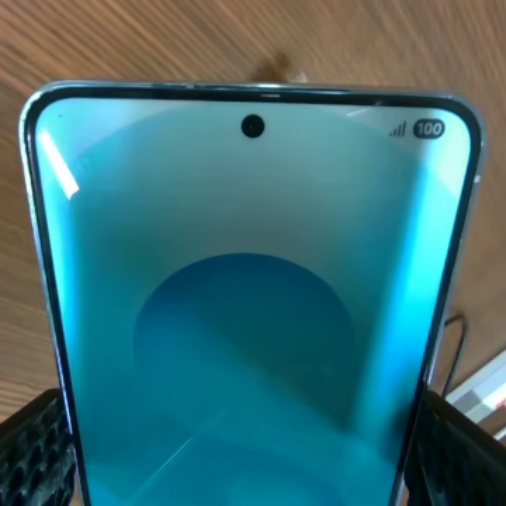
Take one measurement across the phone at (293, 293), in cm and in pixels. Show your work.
Physical size ≈ 6.7 cm
Endpoints: (45, 293), (447, 293)
Size in the image = 447 − 45 = 402 px
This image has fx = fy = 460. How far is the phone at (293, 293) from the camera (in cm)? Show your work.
Distance = focal length × physical size ÷ size in the image = 460 × 6.7 ÷ 402 = 7.7 cm
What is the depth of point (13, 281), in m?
0.18
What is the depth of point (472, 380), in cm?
42.7
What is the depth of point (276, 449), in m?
0.09
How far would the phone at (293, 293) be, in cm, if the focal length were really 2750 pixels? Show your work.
Distance = focal length × physical size ÷ size in the image = 2750 × 6.7 ÷ 402 = 45.8 cm
